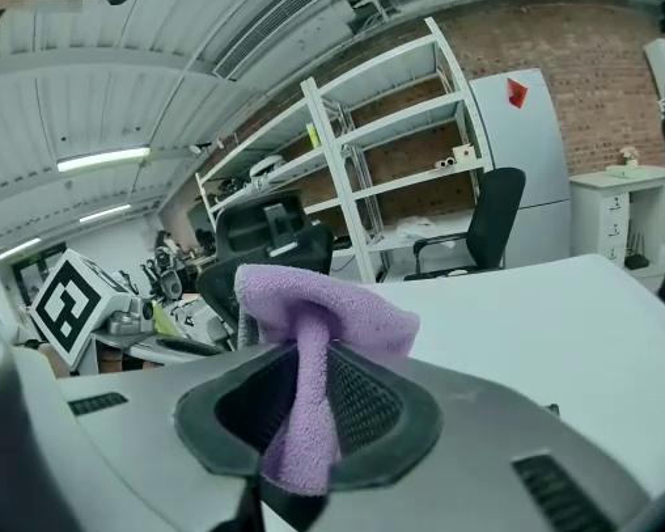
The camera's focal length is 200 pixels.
which is nearer, the surface at <326, 182> or the surface at <433, 207>
Reply in plain English.
Answer: The surface at <433, 207> is nearer the lens.
Which is nearer in depth, the surface at <310, 226> or the surface at <316, 151>? Reply in plain English.
Answer: The surface at <310, 226>, I think.
What's the depth of the surface at <210, 96> in this frame? Round it. Reply in plain English.
Answer: 1.7 meters from the camera.
Which lies at a shorter distance from the camera: the surface at <318, 378> or the surface at <314, 159>? Reply in plain English.
Answer: I'd say the surface at <318, 378>.
Compute the norm of the vector from the surface at <210, 96> to the surface at <316, 151>. Round it. Reply in plain English.
Answer: Straight line: 2.0 meters.
